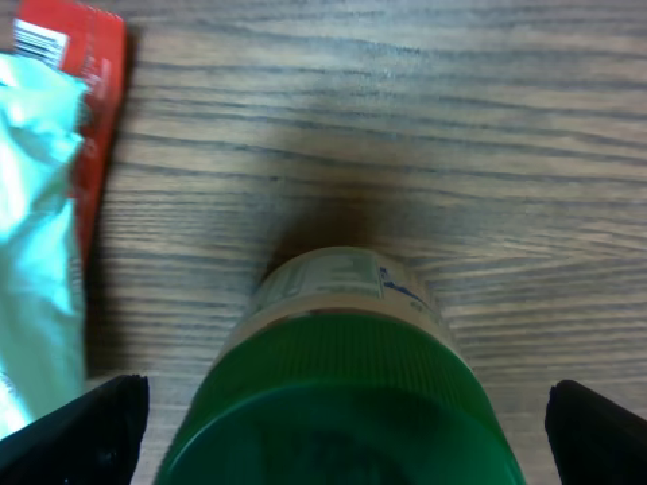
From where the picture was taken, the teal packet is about 0.100 metres away.
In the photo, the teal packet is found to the left of the gripper.
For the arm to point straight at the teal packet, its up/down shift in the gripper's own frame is 0.059 metres up.
